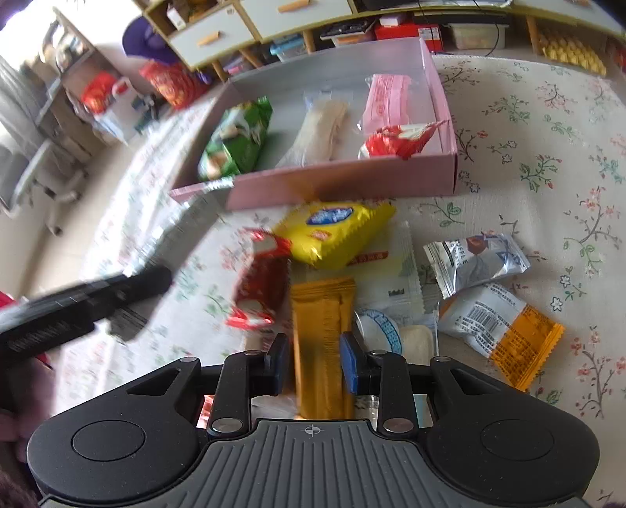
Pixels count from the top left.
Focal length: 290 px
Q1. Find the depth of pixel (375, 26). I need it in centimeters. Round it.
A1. 75 cm

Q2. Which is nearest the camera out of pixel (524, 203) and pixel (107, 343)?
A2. pixel (524, 203)

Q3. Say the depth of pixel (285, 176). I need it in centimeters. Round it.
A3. 21 cm

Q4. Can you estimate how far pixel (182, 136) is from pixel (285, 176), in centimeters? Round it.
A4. 30 cm

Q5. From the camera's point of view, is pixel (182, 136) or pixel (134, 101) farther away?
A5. pixel (134, 101)

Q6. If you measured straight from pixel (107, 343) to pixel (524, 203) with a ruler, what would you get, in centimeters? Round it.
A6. 44 cm

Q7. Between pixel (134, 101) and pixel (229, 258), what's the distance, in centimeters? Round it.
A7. 177 cm

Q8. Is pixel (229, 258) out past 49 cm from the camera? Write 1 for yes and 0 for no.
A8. 0

